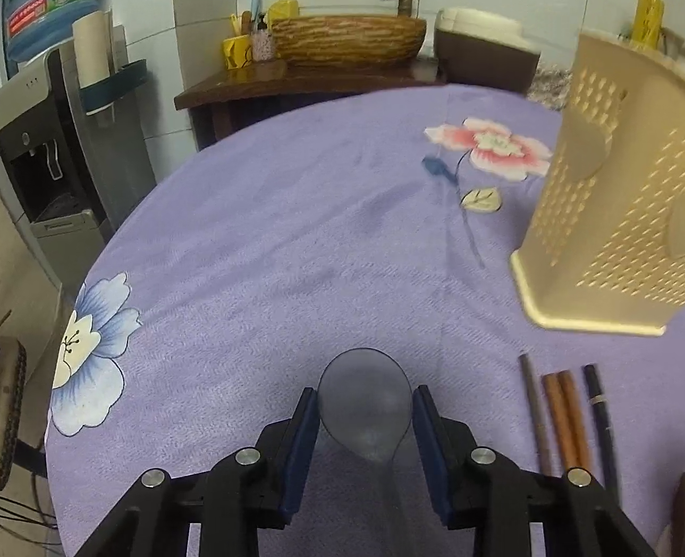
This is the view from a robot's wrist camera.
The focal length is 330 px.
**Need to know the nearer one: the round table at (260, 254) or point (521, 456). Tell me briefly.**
Point (521, 456) is closest.

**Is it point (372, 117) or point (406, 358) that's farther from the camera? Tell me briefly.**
Point (372, 117) is the farther one.

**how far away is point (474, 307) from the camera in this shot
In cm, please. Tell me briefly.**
About 17.1 centimetres from the camera.

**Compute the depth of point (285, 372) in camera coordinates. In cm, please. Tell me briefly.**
Depth: 14.7 centimetres.

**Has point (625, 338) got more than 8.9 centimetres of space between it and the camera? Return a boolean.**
true

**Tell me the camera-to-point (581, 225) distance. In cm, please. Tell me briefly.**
That's 11.8 centimetres.

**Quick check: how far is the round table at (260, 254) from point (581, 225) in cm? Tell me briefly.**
It comes to 17.9 centimetres.

